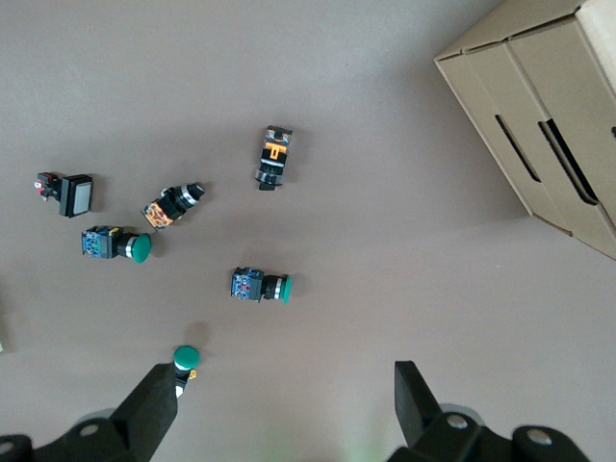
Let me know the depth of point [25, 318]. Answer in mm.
I'd estimate 548 millimetres.
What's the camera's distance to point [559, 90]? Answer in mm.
That's 250 millimetres.
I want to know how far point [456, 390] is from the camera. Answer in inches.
I'd say 23 inches.
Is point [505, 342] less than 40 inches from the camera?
Yes.
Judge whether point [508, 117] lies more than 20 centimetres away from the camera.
Yes.
